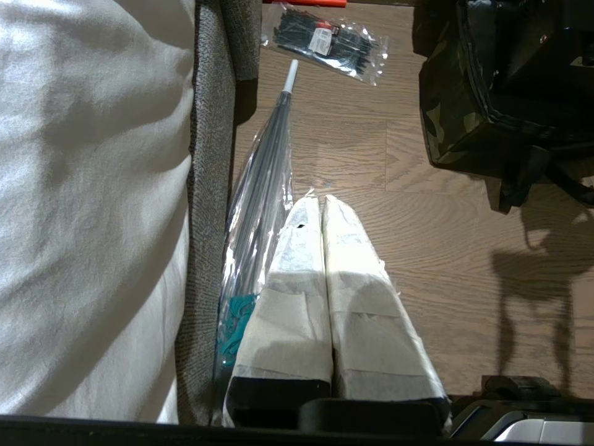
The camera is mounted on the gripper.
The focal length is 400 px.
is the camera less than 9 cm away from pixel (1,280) Nope.
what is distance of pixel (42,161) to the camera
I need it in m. About 0.151 m.
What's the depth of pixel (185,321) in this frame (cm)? About 34.6 cm.
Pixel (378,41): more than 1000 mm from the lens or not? Nope.
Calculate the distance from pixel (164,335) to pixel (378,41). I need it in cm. About 68.9 cm.
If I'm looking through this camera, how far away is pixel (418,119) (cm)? About 73.6 cm.
